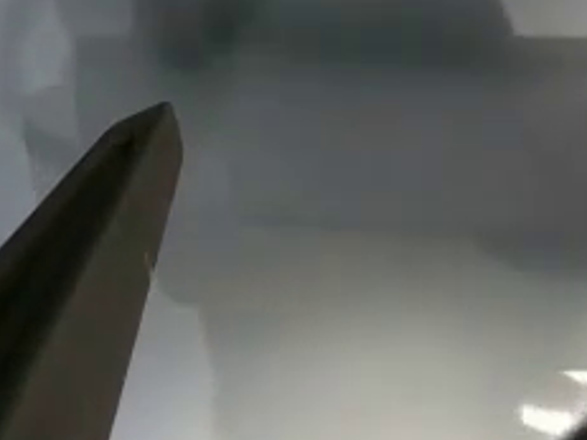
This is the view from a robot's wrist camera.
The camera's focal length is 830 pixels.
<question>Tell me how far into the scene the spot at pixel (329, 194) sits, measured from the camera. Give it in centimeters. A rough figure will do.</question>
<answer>The depth is 14 cm.</answer>
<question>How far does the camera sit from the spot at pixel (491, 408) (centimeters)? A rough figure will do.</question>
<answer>It's about 15 cm away.</answer>
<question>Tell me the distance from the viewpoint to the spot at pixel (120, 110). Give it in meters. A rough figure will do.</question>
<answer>Depth: 0.15 m.</answer>
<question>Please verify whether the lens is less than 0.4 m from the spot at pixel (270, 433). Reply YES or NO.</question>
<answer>YES</answer>
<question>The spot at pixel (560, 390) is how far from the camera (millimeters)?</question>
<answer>Looks like 146 mm.</answer>
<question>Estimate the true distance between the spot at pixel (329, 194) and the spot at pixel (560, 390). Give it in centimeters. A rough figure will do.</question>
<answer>It comes to 5 cm.</answer>
